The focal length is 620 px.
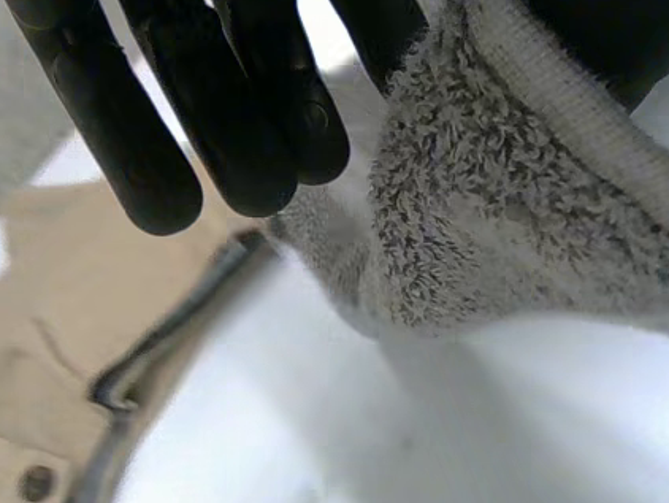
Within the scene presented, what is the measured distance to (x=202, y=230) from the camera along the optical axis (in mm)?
327

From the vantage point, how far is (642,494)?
21.2 centimetres

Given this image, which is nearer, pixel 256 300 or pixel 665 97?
pixel 665 97

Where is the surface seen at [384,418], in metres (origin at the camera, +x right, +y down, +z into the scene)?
(0.021, 0.071, 0.271)

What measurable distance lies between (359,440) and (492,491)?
6.1 centimetres

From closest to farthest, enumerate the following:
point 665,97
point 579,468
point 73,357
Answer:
point 579,468, point 665,97, point 73,357

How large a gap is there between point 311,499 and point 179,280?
12.7 cm

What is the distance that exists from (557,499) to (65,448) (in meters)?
0.243

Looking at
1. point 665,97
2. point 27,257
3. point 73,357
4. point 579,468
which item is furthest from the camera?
point 27,257

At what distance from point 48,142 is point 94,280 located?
42.2cm

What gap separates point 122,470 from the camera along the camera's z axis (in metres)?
0.316

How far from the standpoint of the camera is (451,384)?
0.859ft

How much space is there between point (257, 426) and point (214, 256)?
0.087 meters

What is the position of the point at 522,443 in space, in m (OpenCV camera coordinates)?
(0.071, 0.072, 0.238)

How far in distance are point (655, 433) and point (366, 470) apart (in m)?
0.111

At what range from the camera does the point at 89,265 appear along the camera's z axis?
347 mm

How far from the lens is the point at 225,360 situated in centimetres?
33.0

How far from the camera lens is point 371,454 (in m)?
0.265

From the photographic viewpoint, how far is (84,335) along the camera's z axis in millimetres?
333

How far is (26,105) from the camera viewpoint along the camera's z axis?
0.665 metres

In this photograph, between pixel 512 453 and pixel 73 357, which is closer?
pixel 512 453

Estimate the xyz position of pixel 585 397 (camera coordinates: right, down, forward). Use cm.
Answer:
(9.4, 5.4, 23.5)

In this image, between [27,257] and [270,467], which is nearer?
[270,467]
